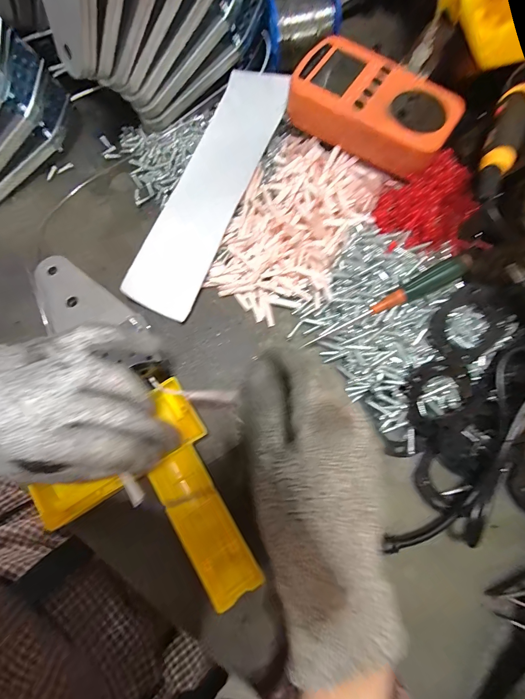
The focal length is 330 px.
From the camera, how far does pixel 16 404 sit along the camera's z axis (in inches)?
6.83

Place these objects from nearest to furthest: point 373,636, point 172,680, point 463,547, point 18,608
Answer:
1. point 373,636
2. point 463,547
3. point 18,608
4. point 172,680

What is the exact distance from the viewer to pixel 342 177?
0.904 ft

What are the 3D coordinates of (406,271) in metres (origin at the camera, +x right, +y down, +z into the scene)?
(0.112, -0.061, 0.261)

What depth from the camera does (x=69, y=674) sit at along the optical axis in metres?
0.27

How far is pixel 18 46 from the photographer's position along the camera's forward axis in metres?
0.25

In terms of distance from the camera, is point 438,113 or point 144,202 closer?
point 438,113

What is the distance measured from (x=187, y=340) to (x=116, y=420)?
0.321 feet

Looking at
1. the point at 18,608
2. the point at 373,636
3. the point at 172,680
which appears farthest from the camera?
the point at 172,680

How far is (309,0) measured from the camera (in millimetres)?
292

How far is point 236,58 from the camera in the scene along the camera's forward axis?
0.29m

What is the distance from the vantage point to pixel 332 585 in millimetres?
153

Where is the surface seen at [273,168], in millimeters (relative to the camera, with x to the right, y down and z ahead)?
(9, -156, 288)

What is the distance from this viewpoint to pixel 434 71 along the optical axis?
0.959 feet

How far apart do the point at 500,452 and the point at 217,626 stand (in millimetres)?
236

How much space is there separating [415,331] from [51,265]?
0.29m

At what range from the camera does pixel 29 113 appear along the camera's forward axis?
26.3 cm

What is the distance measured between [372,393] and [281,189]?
18.3cm

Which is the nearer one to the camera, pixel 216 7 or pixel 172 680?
pixel 216 7

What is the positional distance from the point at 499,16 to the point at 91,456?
40.5cm

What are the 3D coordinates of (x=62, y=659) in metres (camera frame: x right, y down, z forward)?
(-0.162, 0.251, 0.272)

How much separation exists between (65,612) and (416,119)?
51.0 cm

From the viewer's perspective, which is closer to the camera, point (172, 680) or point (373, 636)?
point (373, 636)
